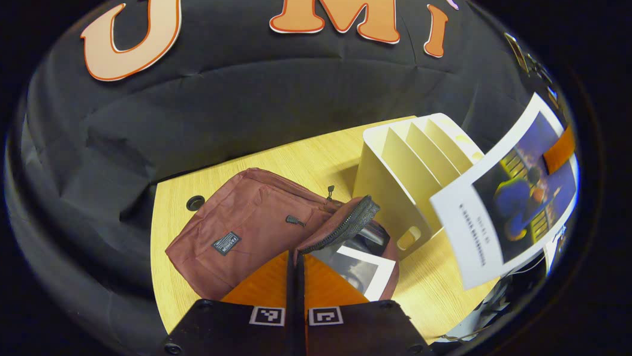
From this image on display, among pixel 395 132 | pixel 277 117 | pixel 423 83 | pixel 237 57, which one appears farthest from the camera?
pixel 423 83

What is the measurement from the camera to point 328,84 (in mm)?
450

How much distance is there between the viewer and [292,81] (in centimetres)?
40.1

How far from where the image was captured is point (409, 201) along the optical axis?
0.294 m

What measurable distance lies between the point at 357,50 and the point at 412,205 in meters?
0.432

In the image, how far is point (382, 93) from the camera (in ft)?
1.853

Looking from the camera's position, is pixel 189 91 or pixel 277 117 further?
pixel 277 117

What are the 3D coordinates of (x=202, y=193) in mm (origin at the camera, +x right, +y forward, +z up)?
(-304, 453, -49)

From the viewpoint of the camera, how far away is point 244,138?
18.96 inches

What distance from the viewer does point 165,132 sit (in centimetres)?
33.3

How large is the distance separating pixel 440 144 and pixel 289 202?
16.84 inches

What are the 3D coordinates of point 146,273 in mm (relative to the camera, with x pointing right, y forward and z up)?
(-490, 329, -332)

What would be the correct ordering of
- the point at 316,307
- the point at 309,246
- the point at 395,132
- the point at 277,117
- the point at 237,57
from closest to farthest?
the point at 316,307, the point at 309,246, the point at 237,57, the point at 395,132, the point at 277,117

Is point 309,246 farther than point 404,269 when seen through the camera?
No

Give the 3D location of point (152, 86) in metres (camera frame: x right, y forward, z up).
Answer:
(-0.316, 0.233, 0.212)

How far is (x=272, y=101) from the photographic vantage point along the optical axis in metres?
0.425

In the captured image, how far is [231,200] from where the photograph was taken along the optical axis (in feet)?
1.135

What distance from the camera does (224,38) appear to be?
24.2 centimetres

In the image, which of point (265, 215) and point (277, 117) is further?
point (277, 117)

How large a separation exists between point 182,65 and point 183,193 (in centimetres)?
38.3

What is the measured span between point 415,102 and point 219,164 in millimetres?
799

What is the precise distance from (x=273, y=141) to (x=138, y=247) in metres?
0.544

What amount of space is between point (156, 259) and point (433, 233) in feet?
1.931
